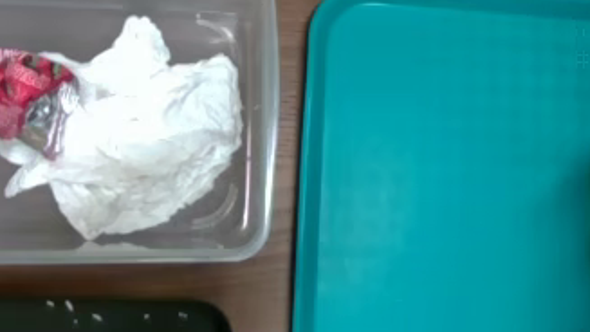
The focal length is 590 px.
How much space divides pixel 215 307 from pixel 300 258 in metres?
0.068

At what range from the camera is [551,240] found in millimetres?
436

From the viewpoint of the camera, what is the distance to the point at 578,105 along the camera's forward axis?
1.467 feet

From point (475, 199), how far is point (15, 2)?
14.21 inches

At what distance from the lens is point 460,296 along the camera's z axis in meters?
0.426

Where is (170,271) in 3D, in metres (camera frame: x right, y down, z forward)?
(-0.087, 0.074, 0.411)

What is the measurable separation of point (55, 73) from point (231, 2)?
134mm

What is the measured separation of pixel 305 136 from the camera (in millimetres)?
421

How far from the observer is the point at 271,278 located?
417 mm

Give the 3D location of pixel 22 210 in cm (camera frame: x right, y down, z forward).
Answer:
(-18.7, 3.0, 40.2)

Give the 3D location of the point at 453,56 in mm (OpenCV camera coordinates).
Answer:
(120, -82, 442)

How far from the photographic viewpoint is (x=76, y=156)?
0.378 m

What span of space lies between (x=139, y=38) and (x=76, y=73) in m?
0.060

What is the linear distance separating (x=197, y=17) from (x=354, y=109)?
13.2cm

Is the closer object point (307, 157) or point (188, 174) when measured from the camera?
point (188, 174)

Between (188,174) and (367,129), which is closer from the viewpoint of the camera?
(188,174)

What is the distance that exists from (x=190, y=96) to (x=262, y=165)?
0.067 m

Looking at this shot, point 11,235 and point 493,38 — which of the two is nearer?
point 11,235

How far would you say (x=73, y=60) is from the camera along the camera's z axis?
38.8 cm

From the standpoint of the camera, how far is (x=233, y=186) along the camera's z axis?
1.353 ft

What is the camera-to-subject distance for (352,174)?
427 millimetres
